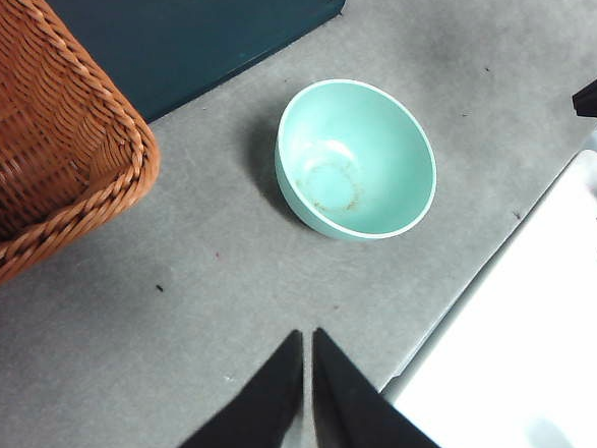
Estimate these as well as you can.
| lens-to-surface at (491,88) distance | 18.5 inches |
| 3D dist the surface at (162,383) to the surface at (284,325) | 3.4 inches |
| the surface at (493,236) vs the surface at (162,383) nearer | the surface at (162,383) |
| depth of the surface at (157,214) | 12.3 inches |
